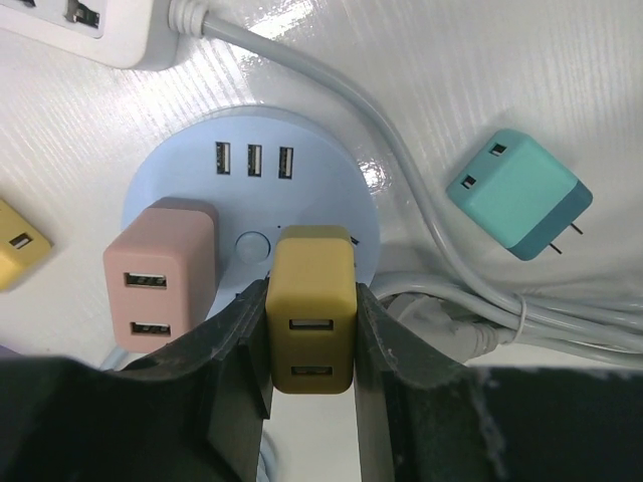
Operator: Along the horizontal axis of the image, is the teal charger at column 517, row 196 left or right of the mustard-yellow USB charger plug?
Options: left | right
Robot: right
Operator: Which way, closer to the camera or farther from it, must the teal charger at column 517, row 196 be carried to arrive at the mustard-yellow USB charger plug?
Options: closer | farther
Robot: closer
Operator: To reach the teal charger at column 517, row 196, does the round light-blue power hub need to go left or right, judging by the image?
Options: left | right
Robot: right
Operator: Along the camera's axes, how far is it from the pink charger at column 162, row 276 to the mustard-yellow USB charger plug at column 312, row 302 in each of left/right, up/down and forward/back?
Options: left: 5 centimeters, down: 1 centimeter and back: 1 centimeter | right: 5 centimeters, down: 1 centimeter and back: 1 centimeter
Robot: right: 5 centimeters, down: 1 centimeter and back: 1 centimeter
